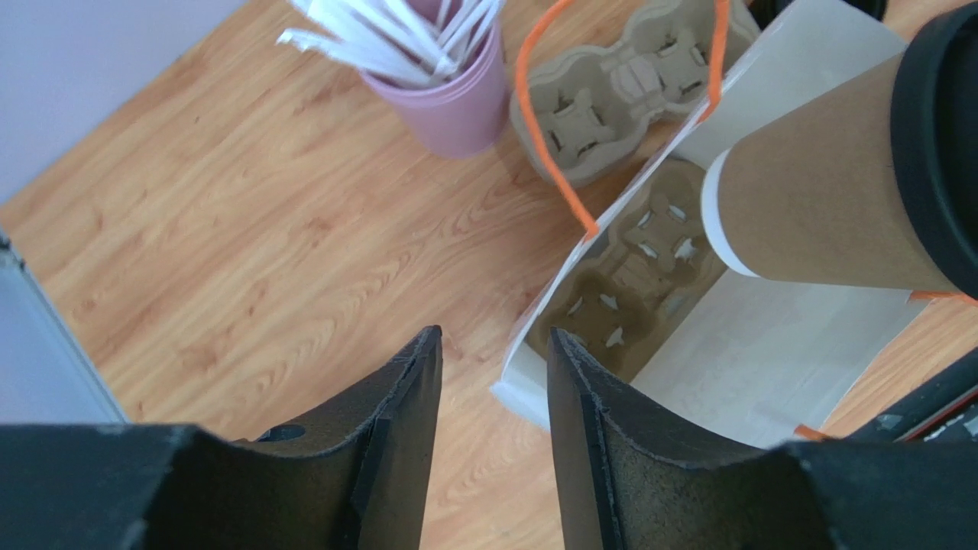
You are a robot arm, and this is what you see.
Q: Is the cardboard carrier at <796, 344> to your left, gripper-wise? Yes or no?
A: no
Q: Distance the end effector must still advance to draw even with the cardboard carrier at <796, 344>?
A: 0.060 m
